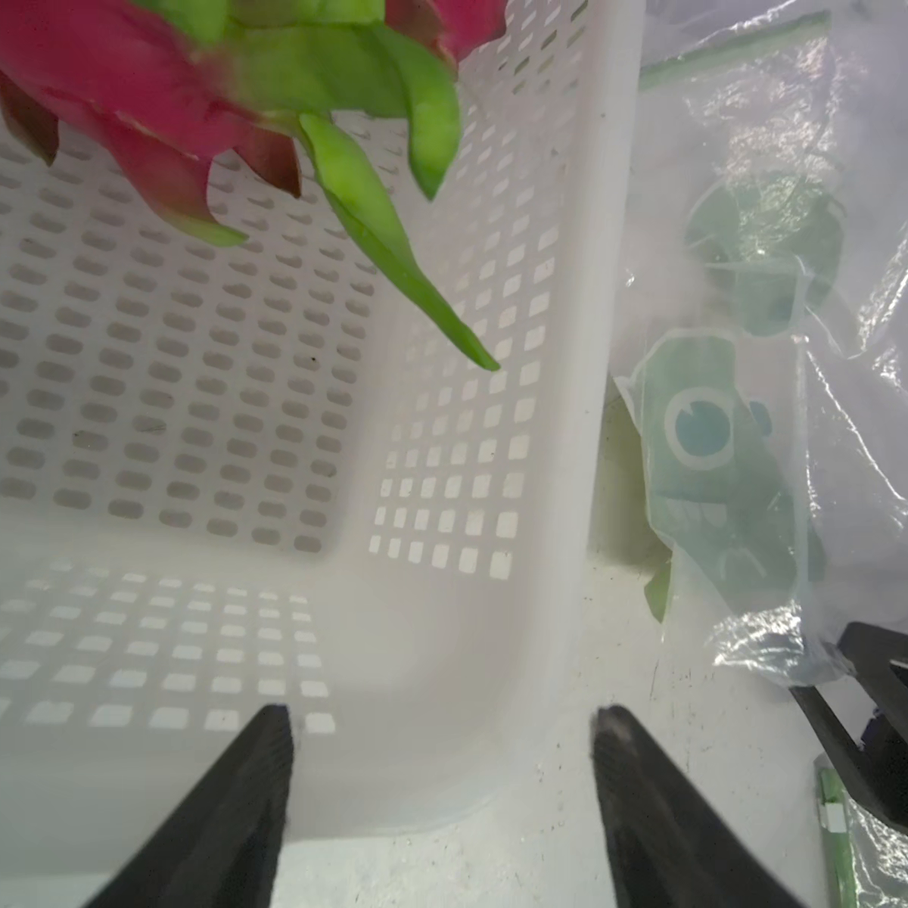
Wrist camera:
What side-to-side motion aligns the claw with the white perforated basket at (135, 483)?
11 centimetres left.
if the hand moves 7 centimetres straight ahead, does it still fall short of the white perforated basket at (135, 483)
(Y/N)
Y.
